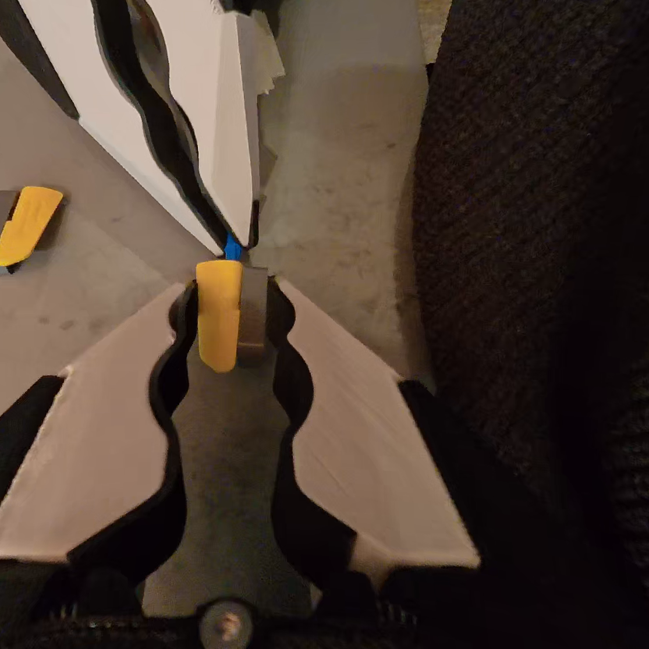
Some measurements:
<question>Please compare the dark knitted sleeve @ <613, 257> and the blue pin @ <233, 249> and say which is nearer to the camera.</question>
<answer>The dark knitted sleeve is nearer.</answer>
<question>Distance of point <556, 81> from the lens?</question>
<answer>It's roughly 0.141 metres from the lens.</answer>
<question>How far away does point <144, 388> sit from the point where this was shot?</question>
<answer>Roughly 0.086 metres.</answer>
